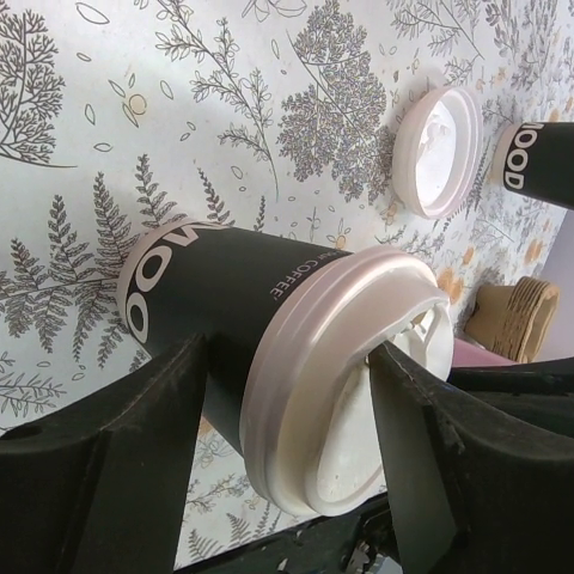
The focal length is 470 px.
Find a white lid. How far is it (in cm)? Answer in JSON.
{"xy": [433, 185], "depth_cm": 35.0}
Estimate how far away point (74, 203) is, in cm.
17.3
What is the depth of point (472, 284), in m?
0.526
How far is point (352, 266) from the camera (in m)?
0.131
